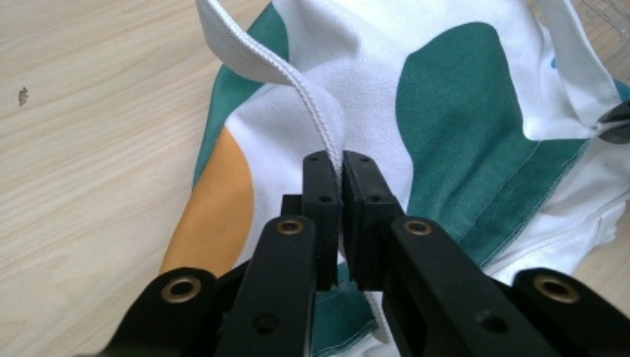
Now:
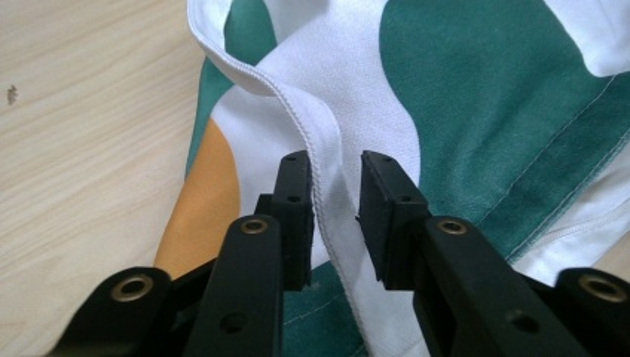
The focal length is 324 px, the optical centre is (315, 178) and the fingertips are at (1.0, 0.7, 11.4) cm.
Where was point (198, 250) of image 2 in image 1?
[208, 252]
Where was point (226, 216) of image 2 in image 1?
[238, 221]
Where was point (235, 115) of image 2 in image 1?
[248, 126]
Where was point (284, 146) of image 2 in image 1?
[293, 159]
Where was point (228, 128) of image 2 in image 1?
[241, 137]
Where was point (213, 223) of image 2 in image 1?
[224, 227]
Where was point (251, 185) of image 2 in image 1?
[265, 193]
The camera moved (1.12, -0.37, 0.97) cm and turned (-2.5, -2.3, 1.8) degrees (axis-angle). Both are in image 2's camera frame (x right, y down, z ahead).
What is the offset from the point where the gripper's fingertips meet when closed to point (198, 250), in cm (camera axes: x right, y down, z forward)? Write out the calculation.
Match in image 1: (208, 252)
Lens distortion: small
With the camera's turn undone = (208, 252) rotated by (2.5, 2.3, -1.8) degrees = (225, 240)
Shift in x = 225 - 198 = 27 px
Pixels from centre = 225 - 315 = -90 px
Depth = (focal length * move right - pixels from centre * move ahead) / shift = (324 * 1.12 - (-90) * 0.97) / 27 = (362.88 - (-87.3)) / 27 = 450.18 / 27 = 16.7 cm
Right of the camera = (x - centre x) * depth / focal length = (198 - 315) * 16.7 / 324 = -6.0 cm
Down from the camera = (y - centre y) * depth / focal length = (250 - 178) * 16.7 / 324 = 3.7 cm
From the fingertips = (right, down, depth) - fingertips = (-6.0, 3.7, 16.7) - (1.0, 0.7, 11.4) = (-7.0, 3.0, 5.3) cm
If I closed now, would that point be between the fingertips? no
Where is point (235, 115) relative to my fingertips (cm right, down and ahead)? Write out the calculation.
Match in image 1: (248, 126)
Lens distortion: small
With the camera's turn undone = (248, 126) rotated by (2.5, 2.3, -1.8) degrees = (259, 114)
Shift in x = 259 - 235 = 24 px
Pixels from centre = 259 - 315 = -56 px
Depth = (focal length * move right - pixels from centre * move ahead) / shift = (324 * 1.12 - (-56) * 0.97) / 24 = (362.88 - (-54.32)) / 24 = 417.2 / 24 = 17.4 cm
Right of the camera = (x - centre x) * depth / focal length = (235 - 315) * 17.4 / 324 = -4.3 cm
Down from the camera = (y - centre y) * depth / focal length = (115 - 178) * 17.4 / 324 = -3.4 cm
From the fingertips = (right, down, depth) - fingertips = (-4.3, -3.4, 17.4) - (1.0, 0.7, 11.4) = (-5.3, -4.1, 6.0) cm
If I closed now, would that point be between the fingertips? no
